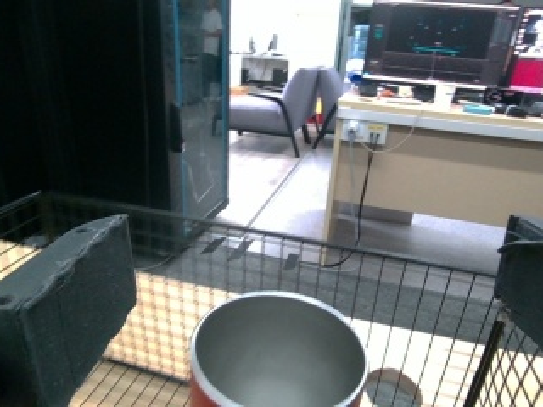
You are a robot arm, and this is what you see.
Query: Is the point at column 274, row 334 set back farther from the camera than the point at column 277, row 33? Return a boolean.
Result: false
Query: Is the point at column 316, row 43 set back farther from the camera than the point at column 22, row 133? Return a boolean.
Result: true
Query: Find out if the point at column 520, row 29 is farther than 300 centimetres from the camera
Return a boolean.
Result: false
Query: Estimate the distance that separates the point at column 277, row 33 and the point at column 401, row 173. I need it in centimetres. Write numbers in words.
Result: three hundred fifty-two centimetres
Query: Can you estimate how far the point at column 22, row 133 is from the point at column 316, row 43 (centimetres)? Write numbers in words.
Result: three hundred seventy centimetres
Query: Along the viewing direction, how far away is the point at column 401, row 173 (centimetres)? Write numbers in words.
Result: one hundred forty-four centimetres
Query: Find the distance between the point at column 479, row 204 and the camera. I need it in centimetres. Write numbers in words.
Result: one hundred forty-one centimetres
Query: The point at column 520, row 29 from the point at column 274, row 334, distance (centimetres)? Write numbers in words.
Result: one hundred eighty-five centimetres
